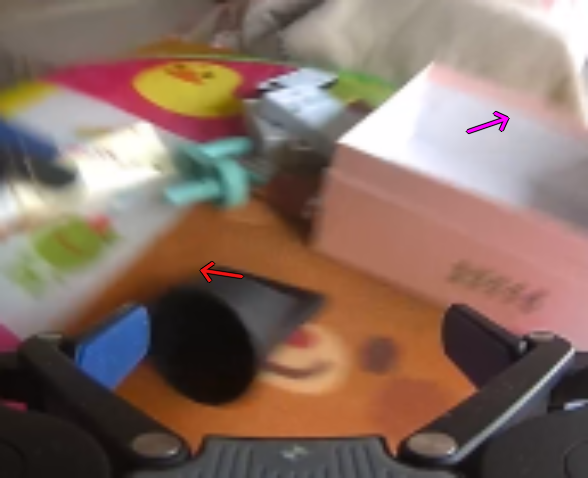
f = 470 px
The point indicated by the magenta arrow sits 34.0 cm from the camera.
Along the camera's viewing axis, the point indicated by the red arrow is 23.7 cm out.
